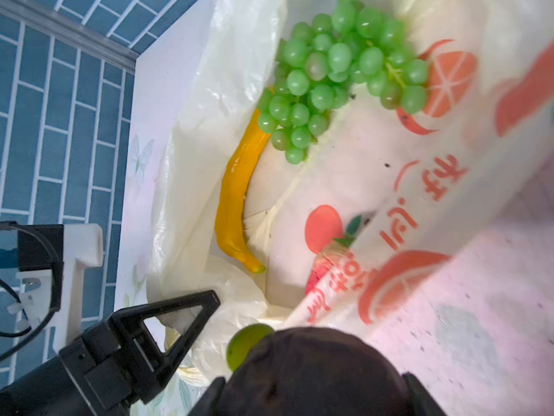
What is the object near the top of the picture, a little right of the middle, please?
A bunch of green grapes

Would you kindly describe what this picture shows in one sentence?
A robot's camera looks at a translucent plastic bag with red-orange fruit prints, holding green grapes and a yellow banana, on a pale surface beside a blue tiled wall.

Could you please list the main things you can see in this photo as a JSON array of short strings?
["bunch of green grapes", "yellow banana", "plastic bag with red-orange print", "round green object", "dark rounded object", "black gripper finger", "blue tiled wall"]

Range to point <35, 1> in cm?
57.2 centimeters

